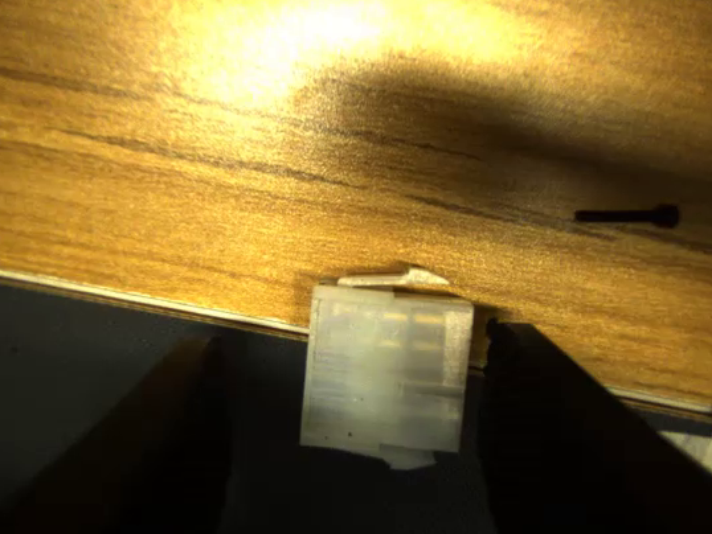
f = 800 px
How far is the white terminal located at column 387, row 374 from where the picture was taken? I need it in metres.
0.137
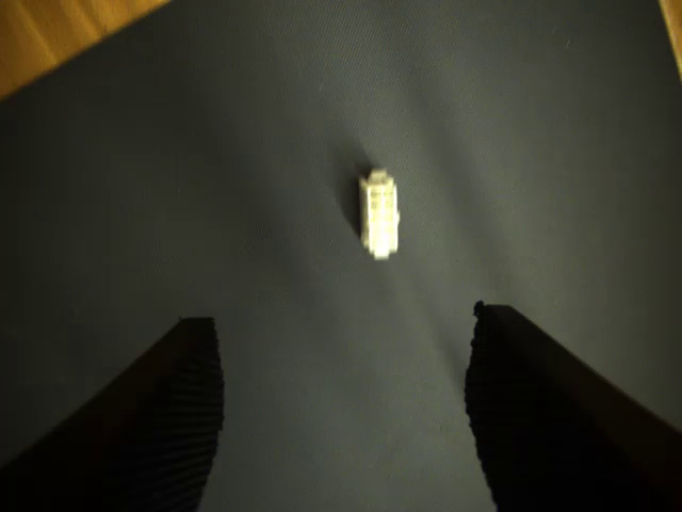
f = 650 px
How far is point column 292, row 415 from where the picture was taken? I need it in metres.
0.272
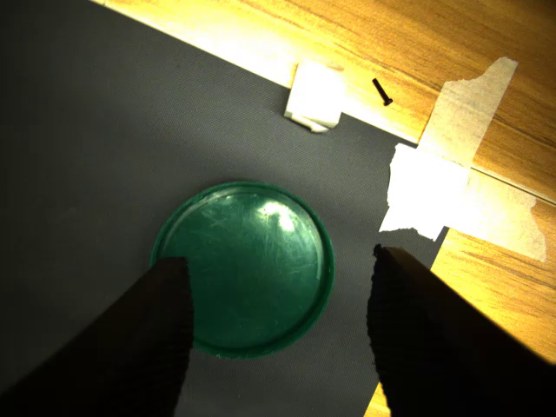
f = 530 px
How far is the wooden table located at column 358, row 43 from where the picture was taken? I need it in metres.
0.229
